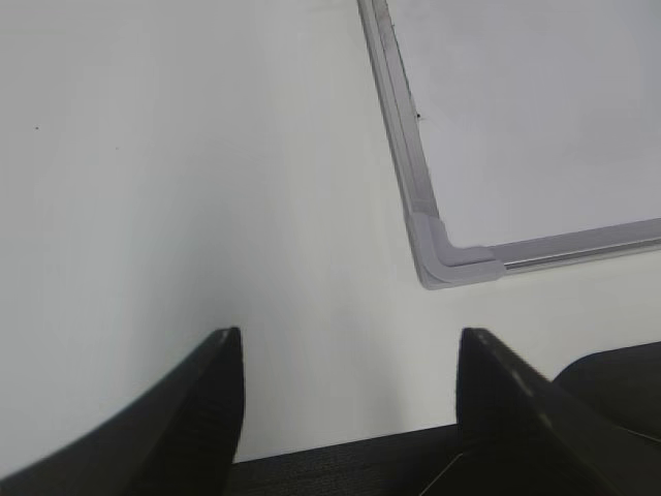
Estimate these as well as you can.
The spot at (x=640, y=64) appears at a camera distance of 35.6cm.
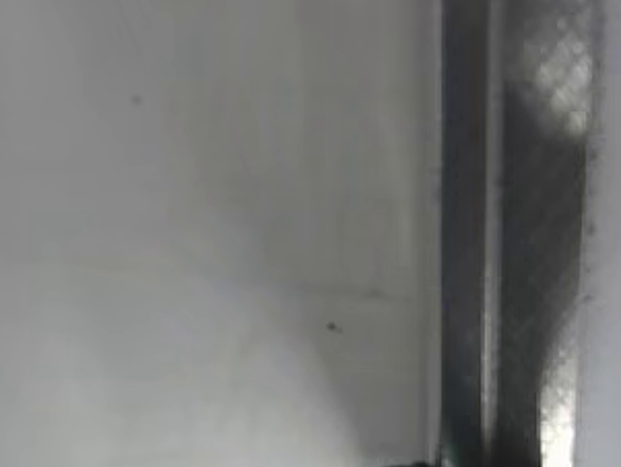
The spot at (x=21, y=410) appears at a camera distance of 12.3cm.
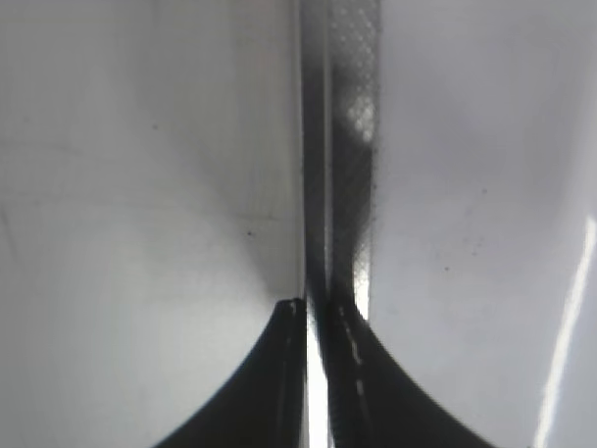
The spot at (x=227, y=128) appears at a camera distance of 10.7cm.
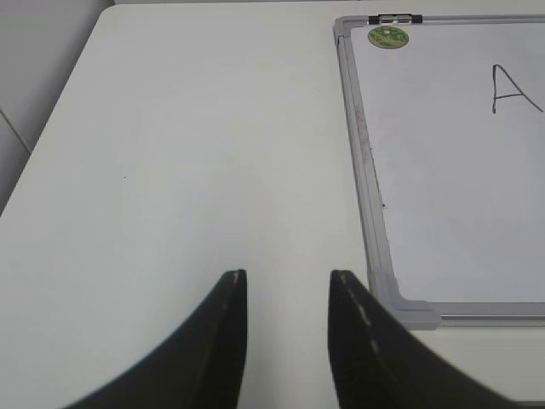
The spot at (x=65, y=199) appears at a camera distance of 43.6cm.
